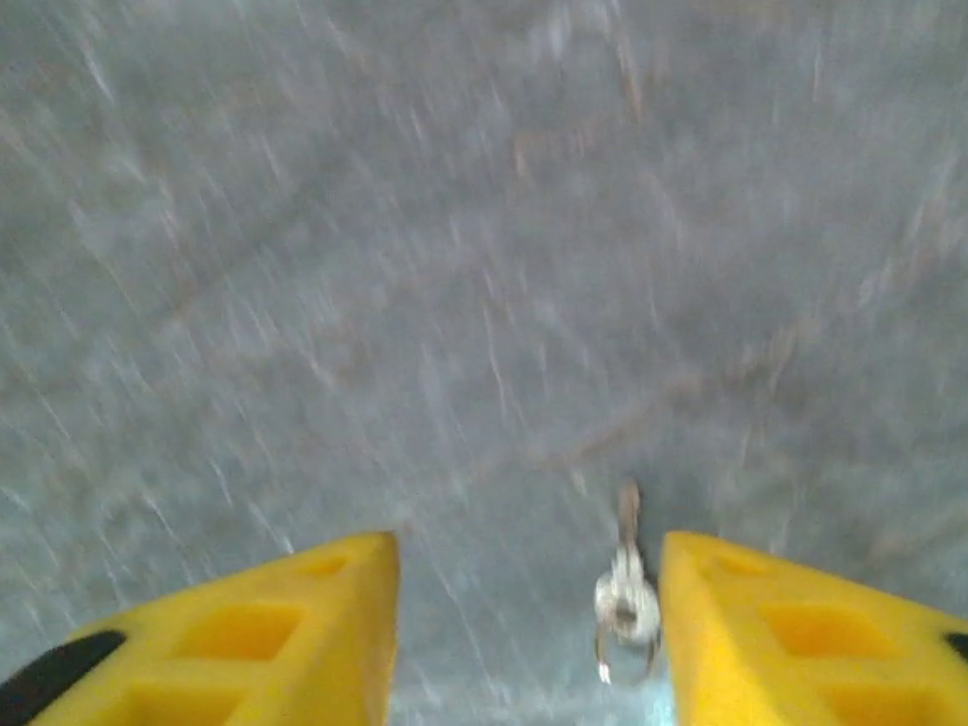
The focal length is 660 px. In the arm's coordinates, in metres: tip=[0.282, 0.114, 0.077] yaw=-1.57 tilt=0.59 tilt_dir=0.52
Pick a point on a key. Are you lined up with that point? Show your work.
Key: pixel (627, 600)
Where the gripper would land: (618, 481)
Gap right in the picture ≈ 0.002 m
Gap up in the picture ≈ -0.027 m
Picture right, in the arm's axes = (cos(yaw), sin(yaw)) = (cos(-1.57), sin(-1.57)) = (0.001, -1.000)
Picture up, in the arm's axes = (-sin(yaw), cos(yaw)) = (1.000, 0.001)
Move = gap right × picture right + gap up × picture up = 0.002 × (0.001, -1.000) + (-0.027) × (1.000, 0.001) = (-0.027, -0.002) m
Goal = tip + move = (0.282, 0.114) + (-0.027, -0.002) = (0.255, 0.112) m
Length of the move = √((-0.027)² + (-0.002)²) = 0.027 m
Lined up (within 0.02 m)? 0.027 ≥ 0.02, so no
